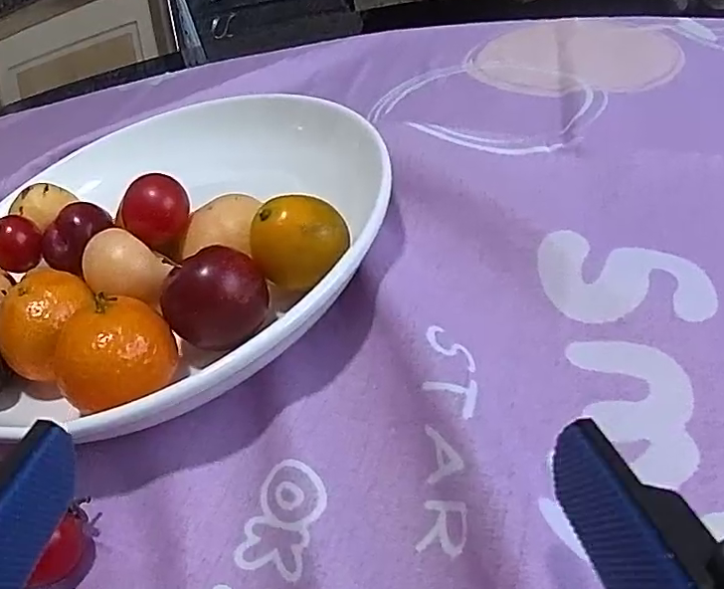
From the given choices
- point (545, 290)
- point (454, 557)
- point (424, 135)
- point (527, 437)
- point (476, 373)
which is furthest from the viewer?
point (424, 135)

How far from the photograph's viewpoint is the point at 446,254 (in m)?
0.256

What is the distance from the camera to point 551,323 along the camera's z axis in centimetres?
21.8

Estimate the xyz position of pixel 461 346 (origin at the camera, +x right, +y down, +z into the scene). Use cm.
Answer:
(3.5, 1.8, 21.0)

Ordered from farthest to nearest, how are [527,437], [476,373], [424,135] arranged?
[424,135] → [476,373] → [527,437]

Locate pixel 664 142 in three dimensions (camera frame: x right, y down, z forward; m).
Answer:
(0.162, -0.078, 0.290)

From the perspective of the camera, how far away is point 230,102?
357 mm

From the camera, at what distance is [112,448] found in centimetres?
21.4

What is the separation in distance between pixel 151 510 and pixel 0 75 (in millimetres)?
1569

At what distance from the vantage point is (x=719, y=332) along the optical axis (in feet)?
0.639

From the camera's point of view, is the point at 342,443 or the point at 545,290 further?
the point at 545,290

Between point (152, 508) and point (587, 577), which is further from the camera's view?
point (152, 508)

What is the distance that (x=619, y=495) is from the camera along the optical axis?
0.089m

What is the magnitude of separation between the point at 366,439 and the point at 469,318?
61mm

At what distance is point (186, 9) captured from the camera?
1278mm

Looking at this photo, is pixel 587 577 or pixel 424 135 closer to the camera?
pixel 587 577

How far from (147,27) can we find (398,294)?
1.249 meters

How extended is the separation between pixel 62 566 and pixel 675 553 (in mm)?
173

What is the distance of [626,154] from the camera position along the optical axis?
290 mm

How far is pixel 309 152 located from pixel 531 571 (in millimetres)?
241

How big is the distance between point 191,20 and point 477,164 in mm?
1250

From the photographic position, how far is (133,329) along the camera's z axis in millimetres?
200

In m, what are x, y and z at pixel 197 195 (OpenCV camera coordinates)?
(-0.094, -0.057, 0.339)
